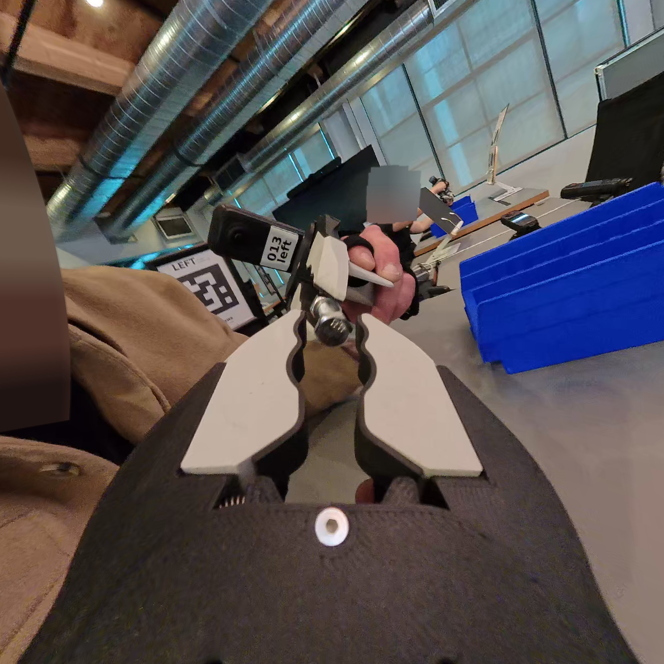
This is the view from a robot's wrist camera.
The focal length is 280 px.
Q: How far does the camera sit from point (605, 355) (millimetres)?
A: Its depth is about 285 mm.
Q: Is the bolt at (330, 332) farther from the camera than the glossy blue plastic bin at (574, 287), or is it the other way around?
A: I think the glossy blue plastic bin.
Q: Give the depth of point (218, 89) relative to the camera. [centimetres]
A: That's 298.9 cm.
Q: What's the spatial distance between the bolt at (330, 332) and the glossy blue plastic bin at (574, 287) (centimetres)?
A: Estimated: 25.9 cm.
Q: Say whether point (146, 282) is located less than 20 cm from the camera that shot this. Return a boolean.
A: false
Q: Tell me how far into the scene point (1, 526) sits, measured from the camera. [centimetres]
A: Estimated at 18.2 cm.
